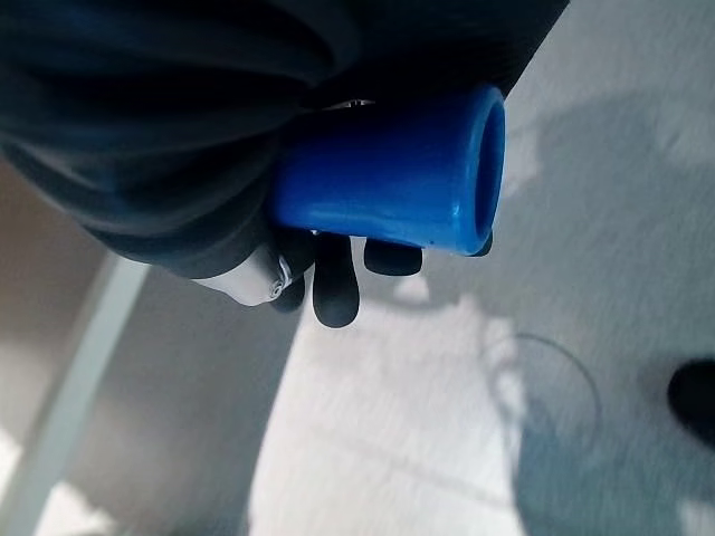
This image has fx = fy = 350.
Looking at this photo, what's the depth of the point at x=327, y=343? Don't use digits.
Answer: four hundred fifty-eight millimetres
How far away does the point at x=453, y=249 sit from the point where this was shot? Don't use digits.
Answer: eighty-two millimetres
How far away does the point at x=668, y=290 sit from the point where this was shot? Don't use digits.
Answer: three hundred fifty-three millimetres
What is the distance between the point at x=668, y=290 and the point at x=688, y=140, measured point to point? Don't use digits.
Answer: one hundred sixty-eight millimetres
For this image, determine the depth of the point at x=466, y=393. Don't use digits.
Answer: three hundred eighty-nine millimetres
